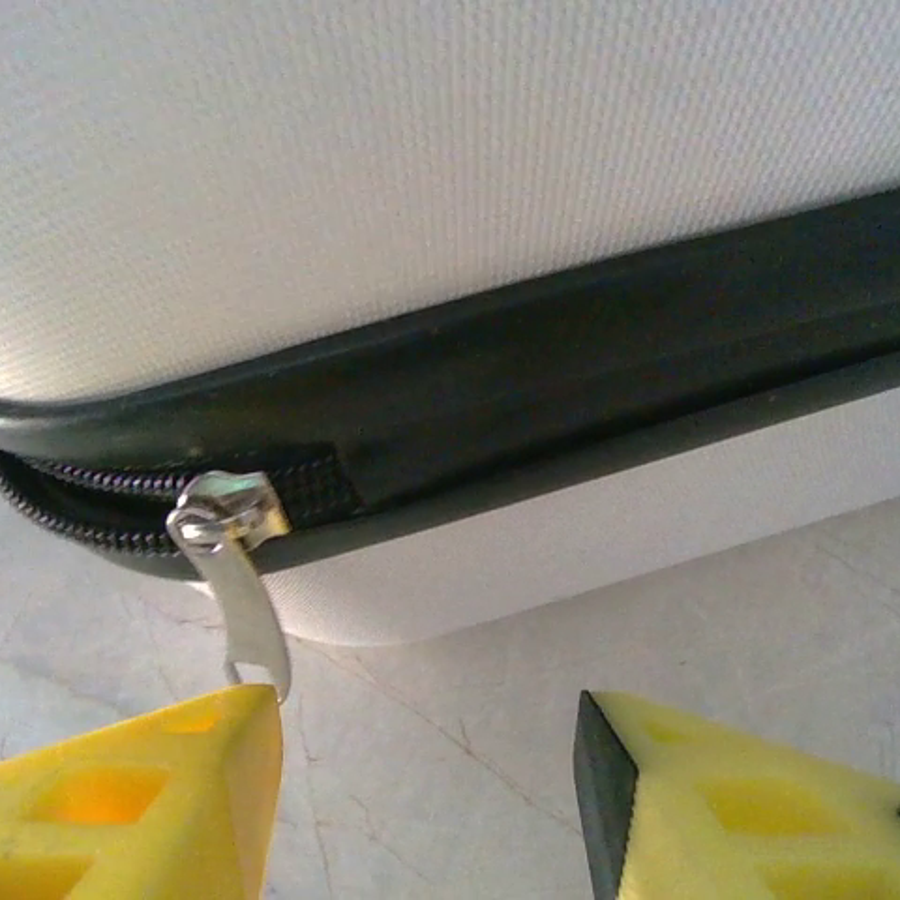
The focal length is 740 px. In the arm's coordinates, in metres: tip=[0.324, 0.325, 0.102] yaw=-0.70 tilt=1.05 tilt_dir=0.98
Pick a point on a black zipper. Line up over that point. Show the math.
Black zipper: at (107, 510)
Spot straight below the gripper: (509, 815)
Offset right in the image ~ -0.039 m
Offset up in the image ~ 0.025 m
Image right, in the arm's axes = (cos(yaw), sin(yaw)) = (cos(-0.70), sin(-0.70)) = (0.765, -0.644)
Image up, in the arm's axes = (-sin(yaw), cos(yaw)) = (0.644, 0.765)
Move = offset right * image right + offset up * image up = -0.039 * (0.765, -0.644) + 0.025 * (0.644, 0.765) = (-0.014, 0.044) m
Goal = tip + move = (0.324, 0.325) + (-0.014, 0.044) = (0.310, 0.369) m
Distance to move = sqrt((-0.014)**2 + 0.044**2) = 0.046 m
Lined up before the move (within 0.02 m)? 0.046 >= 0.02, so no
